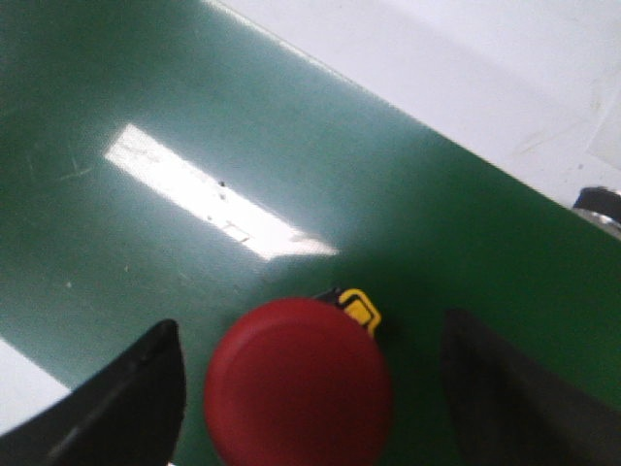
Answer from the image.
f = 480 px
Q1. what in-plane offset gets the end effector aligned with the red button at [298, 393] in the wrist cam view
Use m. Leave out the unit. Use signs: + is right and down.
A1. (-0.005, 0.001)

